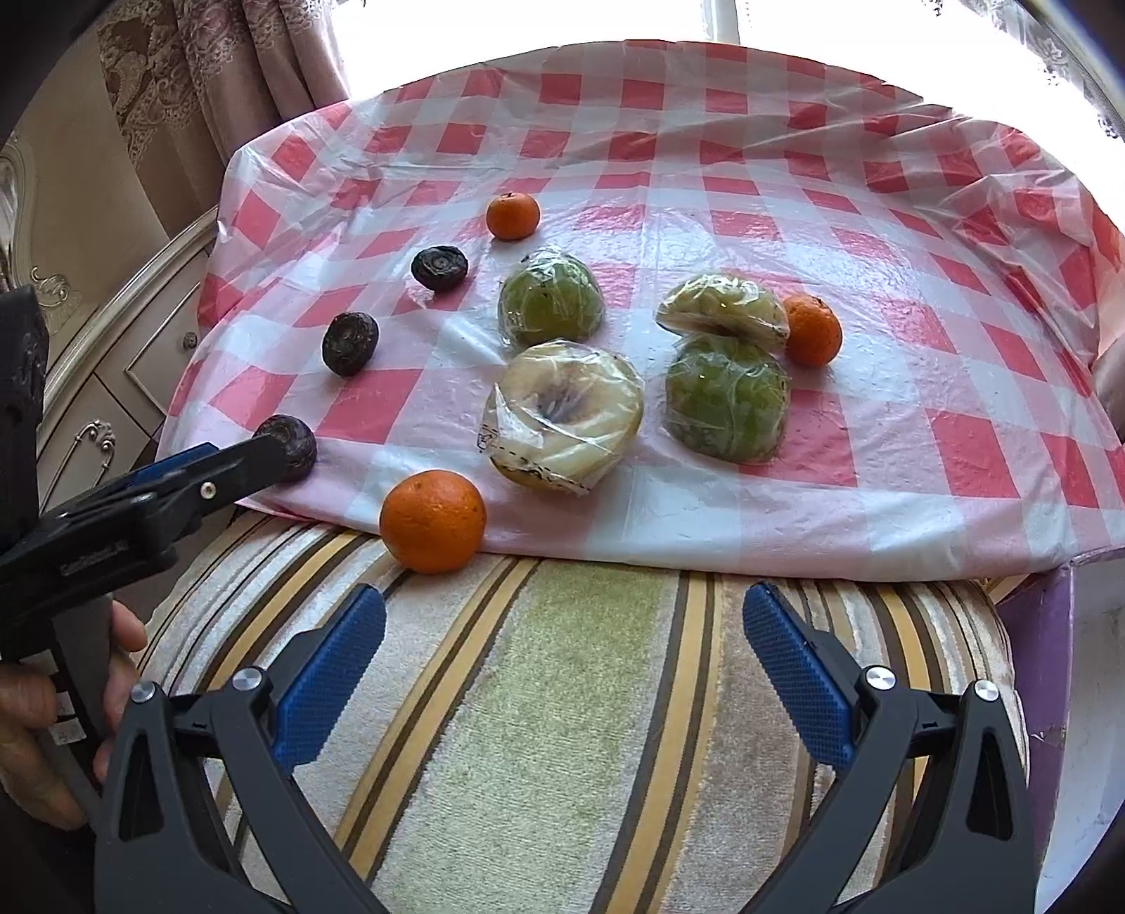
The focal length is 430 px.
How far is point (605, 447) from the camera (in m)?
0.152
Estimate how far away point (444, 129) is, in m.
0.435
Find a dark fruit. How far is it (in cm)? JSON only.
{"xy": [353, 331], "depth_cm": 24.0}
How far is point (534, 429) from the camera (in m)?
0.161
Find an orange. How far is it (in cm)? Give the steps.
Pixel: (431, 519)
Opposite edges: (432, 470), (432, 573)
Size in the image = 573 − 470 = 103 px
Actual size ≈ 3.8 cm
Distance = focal length × actual size ÷ size in the image = 430 × 3.8 ÷ 103 = 15.9 cm
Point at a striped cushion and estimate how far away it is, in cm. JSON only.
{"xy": [548, 734], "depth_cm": 10.4}
